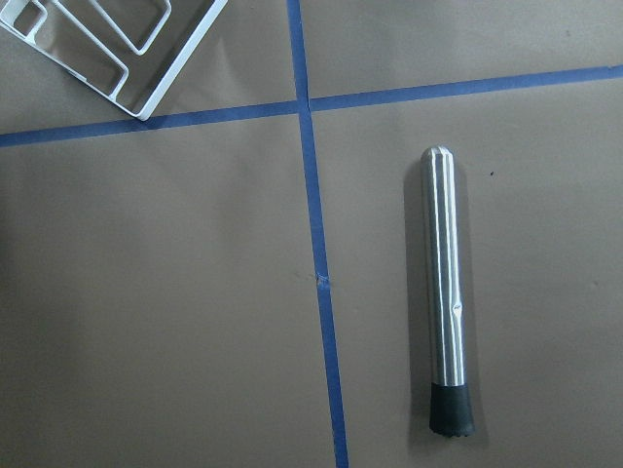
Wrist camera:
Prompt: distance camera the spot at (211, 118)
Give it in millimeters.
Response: About 346 mm from the camera.

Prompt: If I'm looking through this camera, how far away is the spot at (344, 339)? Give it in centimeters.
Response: 34.6 cm or so.

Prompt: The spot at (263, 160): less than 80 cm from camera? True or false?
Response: True

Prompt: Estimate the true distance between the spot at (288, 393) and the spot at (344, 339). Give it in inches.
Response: Straight line: 2.3 in.

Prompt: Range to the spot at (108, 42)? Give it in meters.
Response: Approximately 0.344 m.

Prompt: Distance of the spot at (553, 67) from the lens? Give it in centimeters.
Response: I'd say 34.2 cm.

